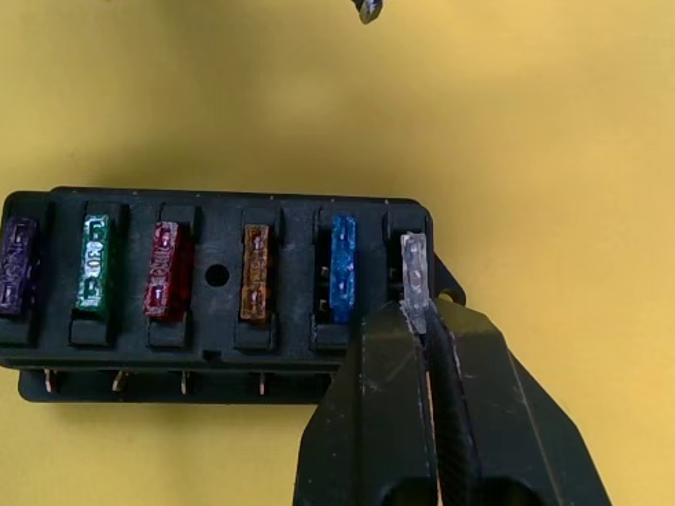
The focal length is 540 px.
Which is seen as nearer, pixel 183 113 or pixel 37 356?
pixel 37 356

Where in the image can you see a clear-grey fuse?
(411, 259)

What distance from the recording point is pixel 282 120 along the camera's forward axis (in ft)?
0.480

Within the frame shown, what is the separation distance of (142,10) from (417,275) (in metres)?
0.115

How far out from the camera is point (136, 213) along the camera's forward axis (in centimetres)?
12.0

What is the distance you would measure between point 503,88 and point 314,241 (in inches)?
2.91

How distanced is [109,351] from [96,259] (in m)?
0.019

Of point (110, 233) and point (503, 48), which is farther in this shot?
point (503, 48)

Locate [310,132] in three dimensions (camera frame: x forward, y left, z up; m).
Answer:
(0.145, 0.007, 0.032)

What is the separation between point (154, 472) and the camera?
12.1 cm

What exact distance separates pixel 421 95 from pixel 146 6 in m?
0.081

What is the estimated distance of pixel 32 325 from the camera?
0.112 m

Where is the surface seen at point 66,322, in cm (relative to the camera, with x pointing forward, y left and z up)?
(11.3, 5.5, -1.4)

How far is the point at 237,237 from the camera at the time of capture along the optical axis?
119 millimetres

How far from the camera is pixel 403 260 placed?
0.328 ft

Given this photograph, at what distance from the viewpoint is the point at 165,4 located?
0.156 metres

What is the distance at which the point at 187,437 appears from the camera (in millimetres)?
123

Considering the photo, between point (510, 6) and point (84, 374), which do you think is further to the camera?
point (510, 6)
